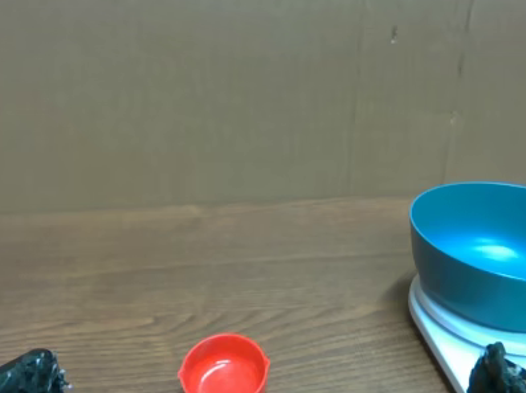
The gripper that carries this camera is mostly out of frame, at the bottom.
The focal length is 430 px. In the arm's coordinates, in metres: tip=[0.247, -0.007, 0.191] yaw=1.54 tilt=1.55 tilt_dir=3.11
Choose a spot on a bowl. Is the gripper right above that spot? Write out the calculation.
Bowl: pixel (525, 256)
Where the gripper would land: below the picture
Gap right in the picture ≈ 0.243 m
Gap up in the picture ≈ 0.284 m
Picture right, in the arm's axes = (cos(yaw), sin(yaw)) = (cos(1.54), sin(1.54)) = (0.031, 1.000)
Picture up, in the arm's axes = (-sin(yaw), cos(yaw)) = (-1.000, 0.031)
Move = gap right × picture right + gap up × picture up = 0.243 × (0.031, 1.000) + 0.284 × (-1.000, 0.031) = (-0.276, 0.252) m
Goal = tip + move = (0.247, -0.007) + (-0.276, 0.252) = (-0.029, 0.245) m
Length of the move = √((-0.276)² + 0.252²) = 0.374 m
Lined up (within 0.02 m)? 0.374 ≥ 0.02, so no
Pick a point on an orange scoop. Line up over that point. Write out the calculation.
Orange scoop: pixel (224, 365)
Where the gripper would land: below the picture
Gap right in the picture ≈ -0.039 m
Gap up in the picture ≈ 0.181 m
Picture right, in the arm's axes = (cos(yaw), sin(yaw)) = (cos(1.54), sin(1.54)) = (0.031, 1.000)
Picture up, in the arm's axes = (-sin(yaw), cos(yaw)) = (-1.000, 0.031)
Move = gap right × picture right + gap up × picture up = -0.039 × (0.031, 1.000) + 0.181 × (-1.000, 0.031) = (-0.182, -0.033) m
Goal = tip + move = (0.247, -0.007) + (-0.182, -0.033) = (0.065, -0.040) m
Length of the move = √((-0.182)² + (-0.033)²) = 0.185 m
Lined up to begin with (within 0.02 m)? 0.185 ≥ 0.02, so no
